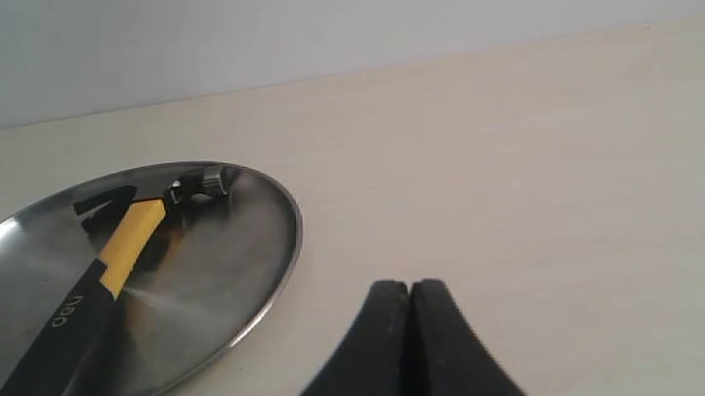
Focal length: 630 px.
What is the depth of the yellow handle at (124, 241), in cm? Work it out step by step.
Real size ≈ 2.7 cm
Endpoints: (112, 234), (141, 251)
Apparent size = √((141 - 112)² + (251 - 234)²) = 34 px
Distance = focal length × real size / apparent size = 630 × 2.7 / 34 = 50.0 cm
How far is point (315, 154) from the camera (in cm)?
56.9
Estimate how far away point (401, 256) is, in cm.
43.6
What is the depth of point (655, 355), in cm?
34.4
